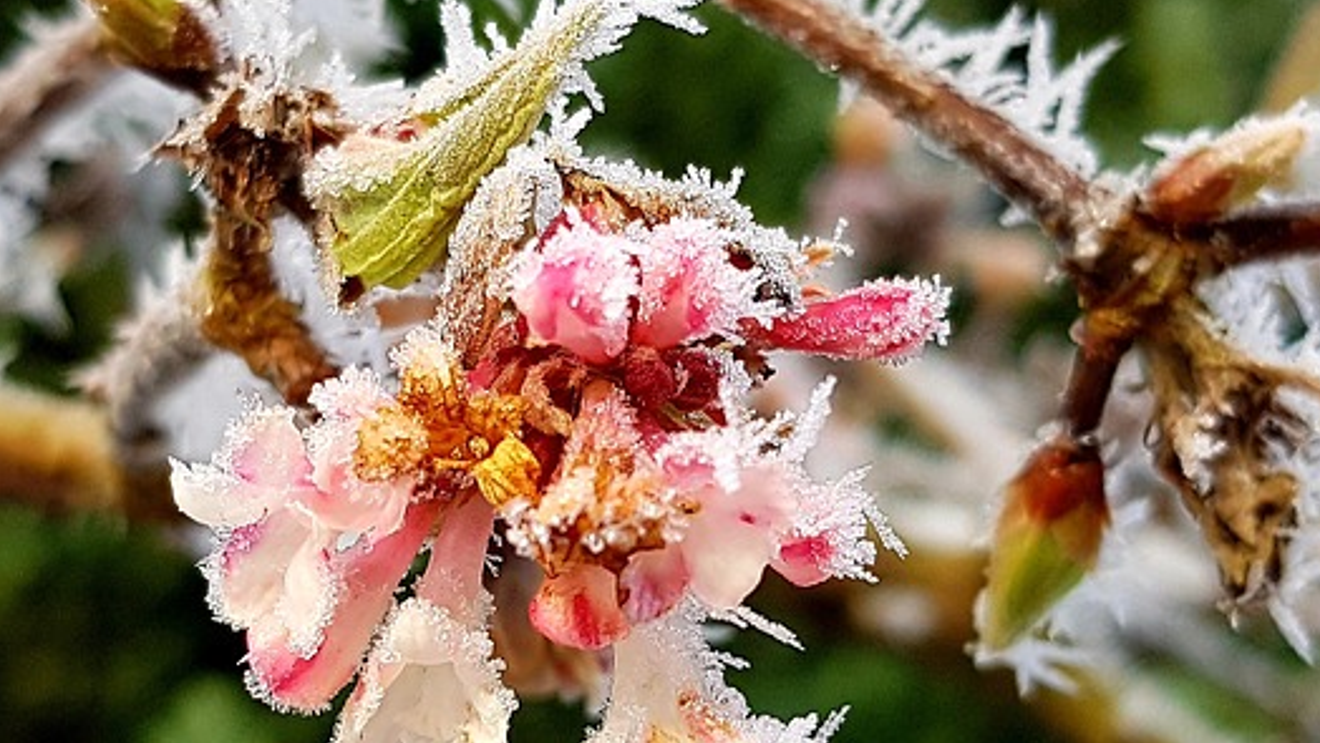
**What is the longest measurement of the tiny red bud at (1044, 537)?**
Best guess, 13 millimeters.

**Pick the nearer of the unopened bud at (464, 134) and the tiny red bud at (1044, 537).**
Should be the unopened bud.

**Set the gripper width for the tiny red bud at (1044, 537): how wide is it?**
Around 6 millimeters, I'd say.

